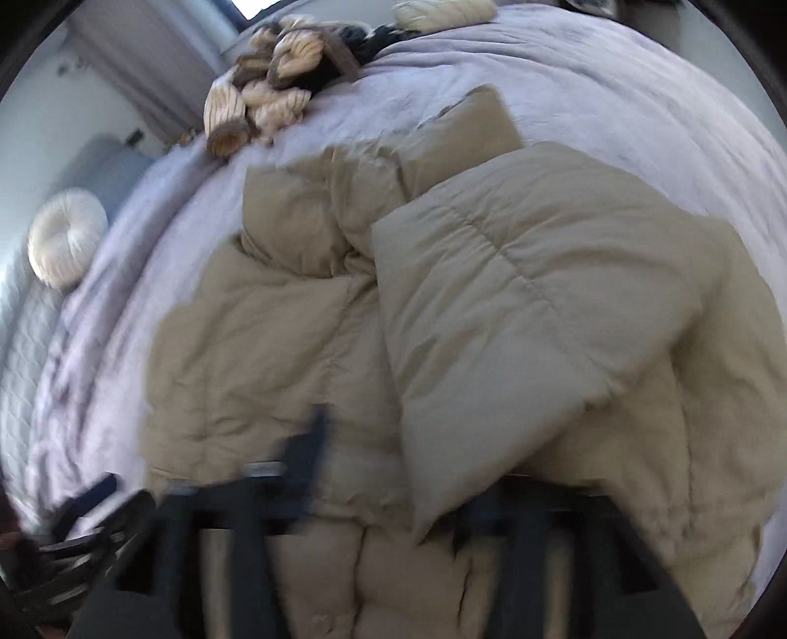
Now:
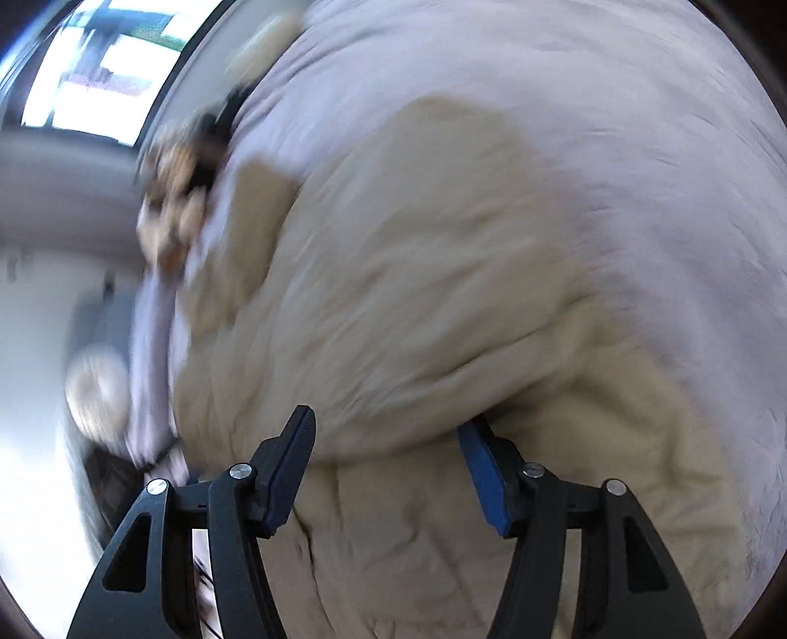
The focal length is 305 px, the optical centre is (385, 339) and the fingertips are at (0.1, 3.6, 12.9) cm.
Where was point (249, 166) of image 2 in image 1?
[491, 93]
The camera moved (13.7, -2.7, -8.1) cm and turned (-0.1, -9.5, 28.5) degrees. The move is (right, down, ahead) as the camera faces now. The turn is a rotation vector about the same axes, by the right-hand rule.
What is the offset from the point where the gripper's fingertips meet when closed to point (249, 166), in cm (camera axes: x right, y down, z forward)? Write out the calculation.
In image 1: (491, 93)
Lens distortion: too large to triangulate
Depth by eye ~ 22.8 cm
Right of the camera ~ -12.6 cm
Down from the camera ~ -16.1 cm
From the fingertips = (right, down, depth) - fingertips = (-12.6, -16.1, 22.8) - (0.1, 3.6, 12.9) = (-12.7, -19.7, 9.9) cm
Between the fingers? no
